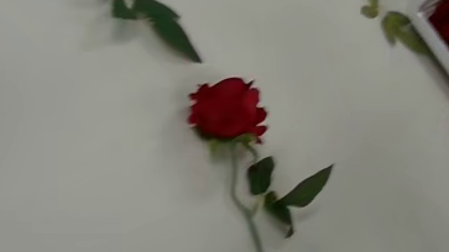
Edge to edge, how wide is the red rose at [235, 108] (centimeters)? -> It's about 7.9 centimeters across.
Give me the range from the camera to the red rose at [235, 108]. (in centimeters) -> It's about 48.1 centimeters away.
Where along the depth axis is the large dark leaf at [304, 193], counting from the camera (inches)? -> 20.1 inches from the camera.
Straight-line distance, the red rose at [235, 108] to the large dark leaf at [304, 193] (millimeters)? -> About 117 millimeters, straight-line.
